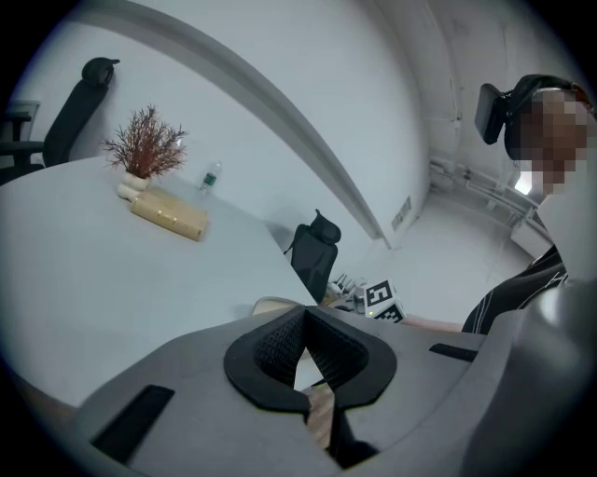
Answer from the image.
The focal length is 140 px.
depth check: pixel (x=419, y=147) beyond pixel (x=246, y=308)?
yes
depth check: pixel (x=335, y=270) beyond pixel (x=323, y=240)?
yes
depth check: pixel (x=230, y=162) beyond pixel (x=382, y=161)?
no
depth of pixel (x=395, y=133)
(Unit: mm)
about 1106 mm
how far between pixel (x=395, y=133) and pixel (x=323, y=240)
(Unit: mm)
about 1352 mm
